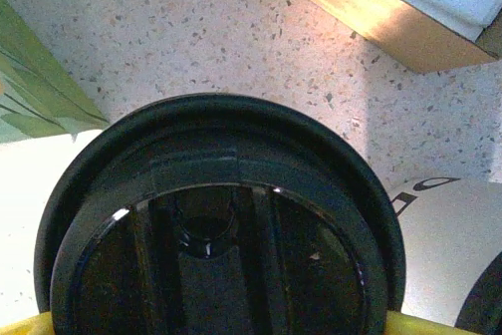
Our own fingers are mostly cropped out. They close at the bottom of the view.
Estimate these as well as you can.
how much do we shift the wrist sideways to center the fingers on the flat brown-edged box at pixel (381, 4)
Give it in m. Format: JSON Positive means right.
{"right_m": 0.060}
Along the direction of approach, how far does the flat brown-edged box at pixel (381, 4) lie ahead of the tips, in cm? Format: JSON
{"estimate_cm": 8.9}
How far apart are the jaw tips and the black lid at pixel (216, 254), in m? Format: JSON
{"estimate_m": 0.024}
